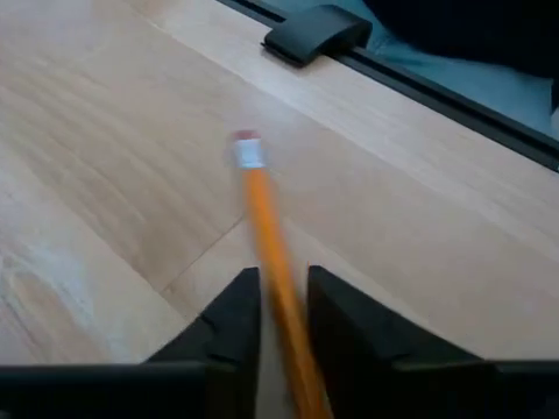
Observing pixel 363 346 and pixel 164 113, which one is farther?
pixel 164 113

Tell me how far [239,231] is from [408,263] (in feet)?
0.163

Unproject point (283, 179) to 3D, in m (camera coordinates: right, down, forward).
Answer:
(0.001, -0.010, 0.123)

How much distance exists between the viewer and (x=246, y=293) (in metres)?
0.085

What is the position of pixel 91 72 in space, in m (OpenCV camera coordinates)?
(-0.073, -0.053, 0.141)

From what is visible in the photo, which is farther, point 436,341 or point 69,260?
point 69,260

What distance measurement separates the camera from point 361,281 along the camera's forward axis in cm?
10.7

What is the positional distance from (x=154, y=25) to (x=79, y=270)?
11.9 cm

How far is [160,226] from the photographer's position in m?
0.107

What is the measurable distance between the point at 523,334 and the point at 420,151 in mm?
65

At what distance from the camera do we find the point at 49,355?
85 mm

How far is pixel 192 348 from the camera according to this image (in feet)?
0.199

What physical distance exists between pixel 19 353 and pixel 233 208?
0.219 ft

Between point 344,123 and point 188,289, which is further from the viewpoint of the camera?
point 344,123

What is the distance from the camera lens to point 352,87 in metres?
0.154

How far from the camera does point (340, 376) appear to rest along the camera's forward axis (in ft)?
0.261

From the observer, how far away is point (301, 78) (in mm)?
153

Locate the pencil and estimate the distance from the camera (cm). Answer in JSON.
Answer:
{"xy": [260, 221], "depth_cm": 11.0}
